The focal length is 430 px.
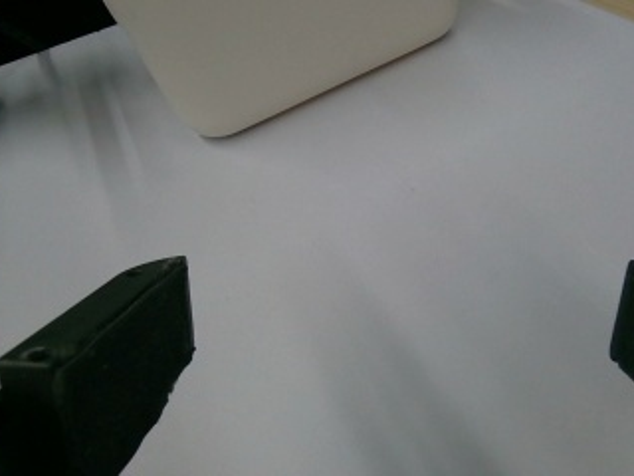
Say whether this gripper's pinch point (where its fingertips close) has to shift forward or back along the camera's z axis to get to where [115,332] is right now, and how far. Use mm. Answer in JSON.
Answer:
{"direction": "back", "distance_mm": 43}

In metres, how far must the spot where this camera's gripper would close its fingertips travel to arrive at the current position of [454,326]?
0.106

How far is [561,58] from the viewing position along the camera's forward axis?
31.0cm

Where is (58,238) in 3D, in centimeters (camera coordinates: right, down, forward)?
(-17.2, 0.1, 30.4)

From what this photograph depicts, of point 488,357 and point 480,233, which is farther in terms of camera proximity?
point 480,233

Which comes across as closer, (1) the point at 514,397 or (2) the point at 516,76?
(1) the point at 514,397

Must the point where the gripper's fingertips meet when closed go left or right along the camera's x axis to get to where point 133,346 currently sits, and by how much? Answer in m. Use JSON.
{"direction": "left", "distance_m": 0.049}

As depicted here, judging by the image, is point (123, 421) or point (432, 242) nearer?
point (123, 421)

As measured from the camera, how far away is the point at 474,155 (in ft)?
0.879

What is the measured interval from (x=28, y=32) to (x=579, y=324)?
56.9 centimetres

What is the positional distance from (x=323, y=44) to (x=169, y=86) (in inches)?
4.25

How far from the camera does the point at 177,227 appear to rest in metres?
0.286

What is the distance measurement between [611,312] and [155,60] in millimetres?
288

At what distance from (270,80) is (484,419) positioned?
0.816ft

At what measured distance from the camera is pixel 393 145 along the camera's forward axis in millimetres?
289

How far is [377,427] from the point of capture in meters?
0.181

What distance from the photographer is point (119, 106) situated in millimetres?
393

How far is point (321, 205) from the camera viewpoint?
269 mm

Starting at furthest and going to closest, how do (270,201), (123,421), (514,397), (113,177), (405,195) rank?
(113,177) → (270,201) → (405,195) → (514,397) → (123,421)

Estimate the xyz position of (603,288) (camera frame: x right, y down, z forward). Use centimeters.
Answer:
(13.8, 2.4, 19.4)

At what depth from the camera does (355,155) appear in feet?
0.956

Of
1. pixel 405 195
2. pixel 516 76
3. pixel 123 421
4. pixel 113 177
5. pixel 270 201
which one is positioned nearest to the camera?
pixel 123 421

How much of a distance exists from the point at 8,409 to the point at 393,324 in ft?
0.556

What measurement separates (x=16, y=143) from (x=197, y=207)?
0.207m

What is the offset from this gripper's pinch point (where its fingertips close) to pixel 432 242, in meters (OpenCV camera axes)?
(0.045, -0.004, 0.122)

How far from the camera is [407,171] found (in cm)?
27.2

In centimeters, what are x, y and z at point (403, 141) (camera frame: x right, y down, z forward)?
(5.9, -6.6, 29.0)
